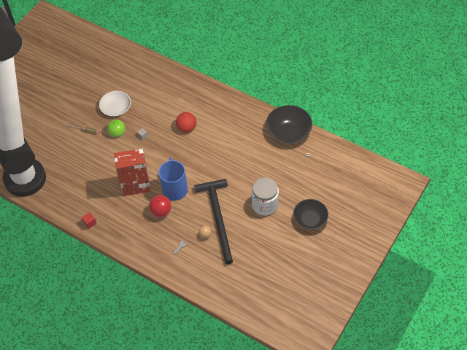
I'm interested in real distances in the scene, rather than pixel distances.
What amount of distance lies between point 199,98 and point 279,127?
0.319 m

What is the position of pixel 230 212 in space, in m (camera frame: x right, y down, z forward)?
(-0.008, 0.124, 2.743)

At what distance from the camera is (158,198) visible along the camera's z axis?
2.702 meters

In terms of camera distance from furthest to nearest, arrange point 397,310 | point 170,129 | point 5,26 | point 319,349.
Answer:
point 397,310
point 170,129
point 319,349
point 5,26

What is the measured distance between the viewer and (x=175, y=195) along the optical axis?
274.6 cm

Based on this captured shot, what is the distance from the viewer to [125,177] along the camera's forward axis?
2700 mm

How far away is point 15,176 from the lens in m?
2.751

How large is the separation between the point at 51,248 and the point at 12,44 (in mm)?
1413

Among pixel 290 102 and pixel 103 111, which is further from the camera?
pixel 290 102

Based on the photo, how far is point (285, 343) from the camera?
98.01 inches

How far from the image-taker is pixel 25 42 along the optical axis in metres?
3.186

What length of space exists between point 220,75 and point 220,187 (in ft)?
4.331

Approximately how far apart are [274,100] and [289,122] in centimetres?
98.5

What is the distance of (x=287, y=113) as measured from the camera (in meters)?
2.927

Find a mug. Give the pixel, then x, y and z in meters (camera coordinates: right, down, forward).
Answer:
(169, 179), at (-0.216, 0.014, 2.808)

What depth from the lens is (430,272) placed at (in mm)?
3394

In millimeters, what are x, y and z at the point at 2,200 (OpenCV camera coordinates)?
(-1018, 111, 3651)

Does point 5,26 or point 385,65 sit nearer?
point 5,26
